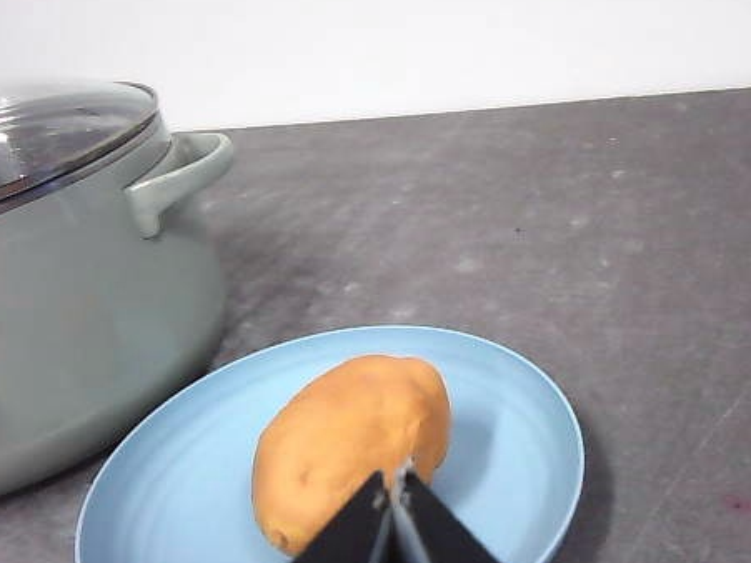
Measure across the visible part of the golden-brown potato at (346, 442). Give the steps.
Actual size ≈ 8.5 cm
Endpoints: (251, 496), (446, 387)
Size in the image = √((446 − 251)² + (496 − 387)²) = 223 px
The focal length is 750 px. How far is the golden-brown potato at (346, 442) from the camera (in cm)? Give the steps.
Distance from the camera = focal length × actual size / size in the image = 750 × 8.5 / 223 = 28.6 cm
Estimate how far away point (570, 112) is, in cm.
71.1
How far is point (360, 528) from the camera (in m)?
0.10
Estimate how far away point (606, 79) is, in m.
0.72
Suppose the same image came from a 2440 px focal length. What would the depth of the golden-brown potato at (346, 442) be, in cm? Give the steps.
Distance from the camera = focal length × actual size / size in the image = 2440 × 8.5 / 223 = 93.0 cm
